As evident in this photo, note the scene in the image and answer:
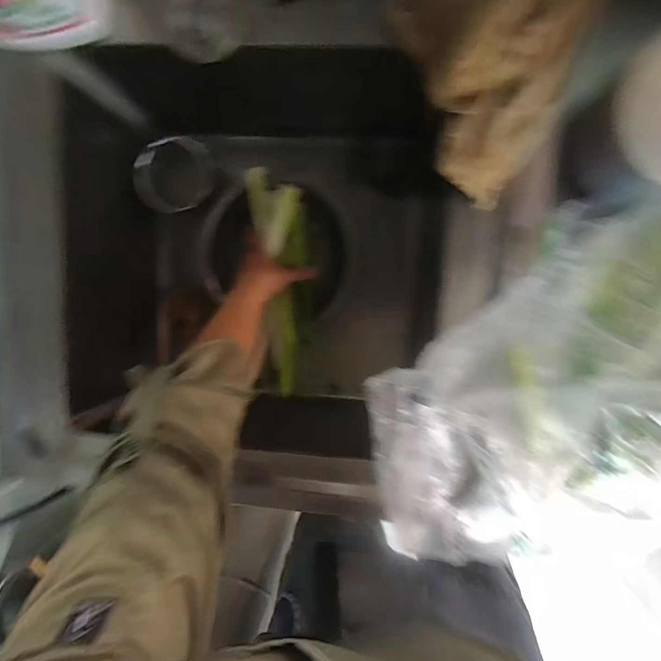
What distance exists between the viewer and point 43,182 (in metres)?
0.49

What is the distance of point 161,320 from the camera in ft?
2.24

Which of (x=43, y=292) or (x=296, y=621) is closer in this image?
(x=296, y=621)

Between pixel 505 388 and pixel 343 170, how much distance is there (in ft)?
1.34

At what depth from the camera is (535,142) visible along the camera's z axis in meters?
0.37

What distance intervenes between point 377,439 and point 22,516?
612 millimetres

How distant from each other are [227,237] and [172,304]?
0.18 meters

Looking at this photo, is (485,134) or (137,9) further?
(137,9)

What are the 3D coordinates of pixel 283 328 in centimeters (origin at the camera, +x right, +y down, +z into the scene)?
(-7.7, -0.3, 56.8)

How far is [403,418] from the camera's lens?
37.1cm

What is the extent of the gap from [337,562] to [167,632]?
0.38 metres

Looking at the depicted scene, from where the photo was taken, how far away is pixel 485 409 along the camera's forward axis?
1.343 feet

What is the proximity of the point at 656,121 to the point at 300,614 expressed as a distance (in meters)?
0.67

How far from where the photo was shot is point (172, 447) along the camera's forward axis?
298mm

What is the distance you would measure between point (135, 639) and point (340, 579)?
1.276ft

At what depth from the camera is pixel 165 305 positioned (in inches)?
26.40

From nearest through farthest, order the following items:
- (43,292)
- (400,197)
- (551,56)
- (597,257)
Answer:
(551,56), (597,257), (43,292), (400,197)

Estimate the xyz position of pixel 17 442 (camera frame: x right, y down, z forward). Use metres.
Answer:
(-0.435, 0.156, 0.487)

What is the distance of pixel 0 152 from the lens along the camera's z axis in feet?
1.43

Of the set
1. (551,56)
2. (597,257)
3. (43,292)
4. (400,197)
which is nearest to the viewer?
(551,56)

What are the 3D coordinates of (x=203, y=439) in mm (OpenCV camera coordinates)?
(-117, 100, 321)

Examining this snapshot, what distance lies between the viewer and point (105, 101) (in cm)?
51.0

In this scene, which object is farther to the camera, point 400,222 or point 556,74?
point 400,222
